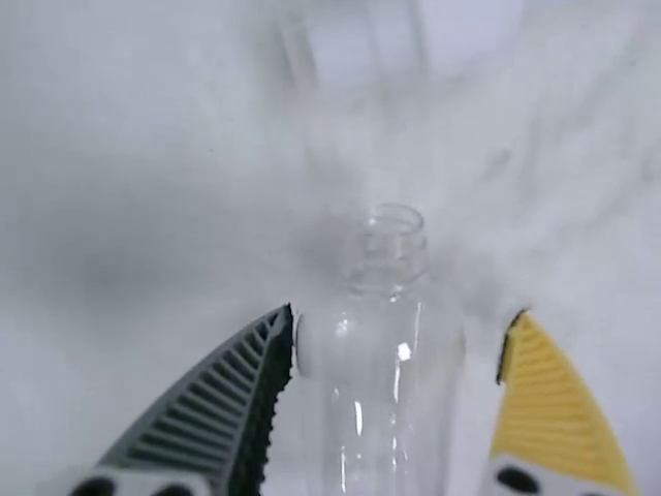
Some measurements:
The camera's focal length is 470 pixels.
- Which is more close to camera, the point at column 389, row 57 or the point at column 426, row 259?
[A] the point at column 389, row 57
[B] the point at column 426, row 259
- [A] the point at column 389, row 57
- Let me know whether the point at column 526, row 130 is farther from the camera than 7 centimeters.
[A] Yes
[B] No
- [A] Yes
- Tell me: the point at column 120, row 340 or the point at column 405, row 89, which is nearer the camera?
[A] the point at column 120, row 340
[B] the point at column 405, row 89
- [B] the point at column 405, row 89
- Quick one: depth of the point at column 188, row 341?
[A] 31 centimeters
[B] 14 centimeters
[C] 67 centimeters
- [B] 14 centimeters
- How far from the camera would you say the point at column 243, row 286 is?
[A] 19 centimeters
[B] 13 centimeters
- [B] 13 centimeters
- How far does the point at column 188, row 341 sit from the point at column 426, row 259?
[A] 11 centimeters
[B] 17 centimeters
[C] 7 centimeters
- [C] 7 centimeters
